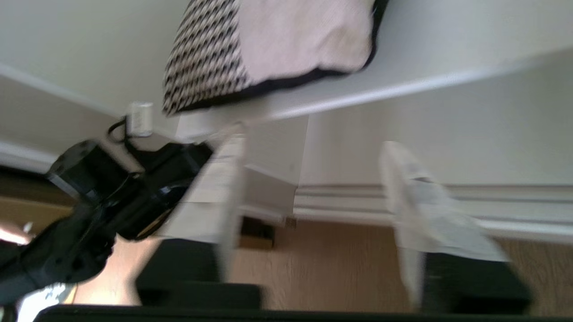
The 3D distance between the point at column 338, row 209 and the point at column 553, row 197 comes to 466 mm.
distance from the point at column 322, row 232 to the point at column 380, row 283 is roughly 230 mm
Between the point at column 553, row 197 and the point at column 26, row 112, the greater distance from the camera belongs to the point at column 553, row 197.
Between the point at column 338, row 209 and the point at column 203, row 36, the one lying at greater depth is the point at column 338, row 209.
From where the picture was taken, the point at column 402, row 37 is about 316 mm away.
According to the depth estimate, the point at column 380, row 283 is 765 mm from the camera.
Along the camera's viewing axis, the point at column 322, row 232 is 920 mm out.
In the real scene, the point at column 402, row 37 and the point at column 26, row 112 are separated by 566 mm, point to point.
